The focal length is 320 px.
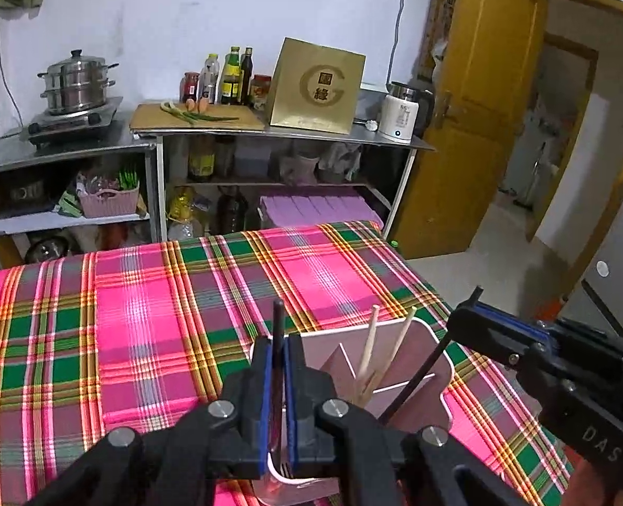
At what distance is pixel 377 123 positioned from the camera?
1.281 metres

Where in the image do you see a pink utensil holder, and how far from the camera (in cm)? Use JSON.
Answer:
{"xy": [429, 391], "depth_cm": 24.0}

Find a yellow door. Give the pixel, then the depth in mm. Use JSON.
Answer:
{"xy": [480, 84], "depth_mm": 1286}

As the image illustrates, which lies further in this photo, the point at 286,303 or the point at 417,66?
the point at 417,66

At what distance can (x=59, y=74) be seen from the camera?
27.01 inches

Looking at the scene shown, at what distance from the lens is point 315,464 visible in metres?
0.065

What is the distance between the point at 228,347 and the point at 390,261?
328mm

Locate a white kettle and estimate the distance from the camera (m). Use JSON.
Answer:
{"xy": [400, 110], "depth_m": 1.146}

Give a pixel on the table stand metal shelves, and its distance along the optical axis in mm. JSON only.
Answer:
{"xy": [160, 147], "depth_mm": 910}

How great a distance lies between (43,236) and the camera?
100.0 centimetres

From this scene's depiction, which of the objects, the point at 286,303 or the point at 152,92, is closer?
the point at 286,303

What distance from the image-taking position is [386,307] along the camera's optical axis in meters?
0.468

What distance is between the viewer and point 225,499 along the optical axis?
0.218 meters

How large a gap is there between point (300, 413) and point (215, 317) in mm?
336

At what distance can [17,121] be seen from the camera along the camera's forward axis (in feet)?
2.867

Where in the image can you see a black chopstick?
[277,320]

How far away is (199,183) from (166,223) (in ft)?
0.780

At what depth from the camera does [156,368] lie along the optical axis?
1.012ft

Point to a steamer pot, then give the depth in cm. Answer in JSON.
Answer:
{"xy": [78, 82], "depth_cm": 74.2}

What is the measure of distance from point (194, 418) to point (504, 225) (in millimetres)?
3337

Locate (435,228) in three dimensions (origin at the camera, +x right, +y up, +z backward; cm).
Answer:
(72.3, 14.4, -177.9)

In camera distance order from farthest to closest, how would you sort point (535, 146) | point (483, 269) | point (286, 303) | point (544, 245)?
1. point (535, 146)
2. point (544, 245)
3. point (483, 269)
4. point (286, 303)

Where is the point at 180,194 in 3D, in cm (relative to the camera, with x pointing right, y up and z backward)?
(-59.3, 27.1, -137.6)
